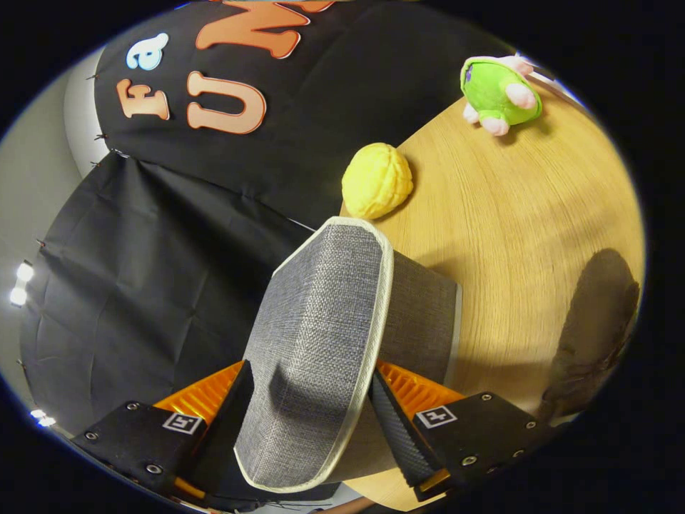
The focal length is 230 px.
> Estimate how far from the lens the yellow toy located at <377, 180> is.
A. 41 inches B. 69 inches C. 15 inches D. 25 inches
C.
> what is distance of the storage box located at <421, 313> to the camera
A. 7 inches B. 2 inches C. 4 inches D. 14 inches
A.
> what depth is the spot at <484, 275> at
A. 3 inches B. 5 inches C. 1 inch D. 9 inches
D.
